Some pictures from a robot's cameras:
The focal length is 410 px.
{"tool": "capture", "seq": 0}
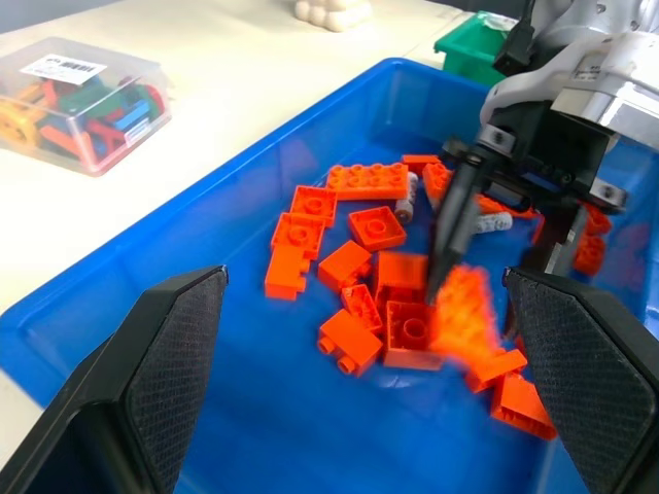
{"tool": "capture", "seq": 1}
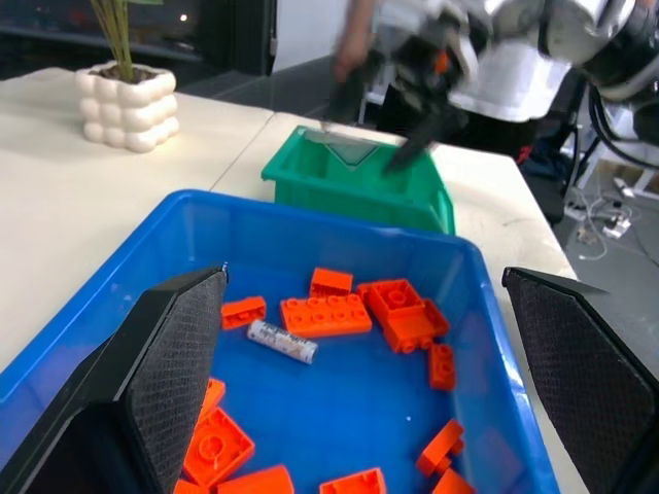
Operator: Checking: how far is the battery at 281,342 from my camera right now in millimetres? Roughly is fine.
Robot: 265 mm
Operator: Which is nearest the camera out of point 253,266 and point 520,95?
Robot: Point 253,266
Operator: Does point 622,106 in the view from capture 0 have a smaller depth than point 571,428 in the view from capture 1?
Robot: No
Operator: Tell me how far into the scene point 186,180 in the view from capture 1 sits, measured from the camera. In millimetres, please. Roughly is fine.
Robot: 472 mm
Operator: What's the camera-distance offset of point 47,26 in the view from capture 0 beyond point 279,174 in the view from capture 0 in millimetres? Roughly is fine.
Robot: 234 mm
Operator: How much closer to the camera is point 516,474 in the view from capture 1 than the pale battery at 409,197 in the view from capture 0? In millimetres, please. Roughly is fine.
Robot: 115 mm
